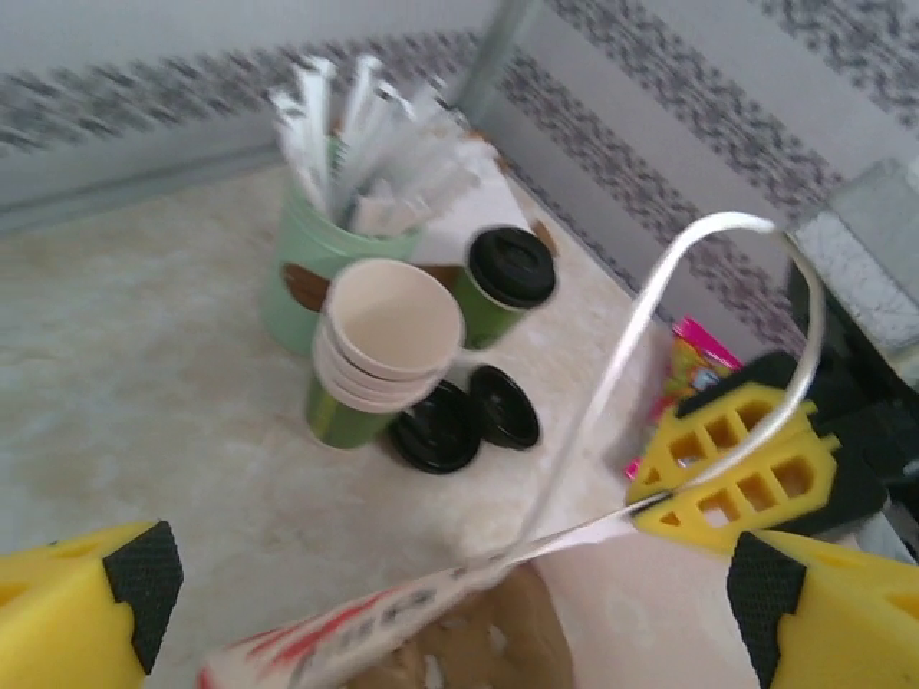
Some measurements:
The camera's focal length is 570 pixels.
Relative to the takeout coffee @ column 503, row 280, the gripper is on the left.
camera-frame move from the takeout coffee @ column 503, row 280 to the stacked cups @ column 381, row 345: 9.8cm to the left, 5.5cm down and 4.0cm back
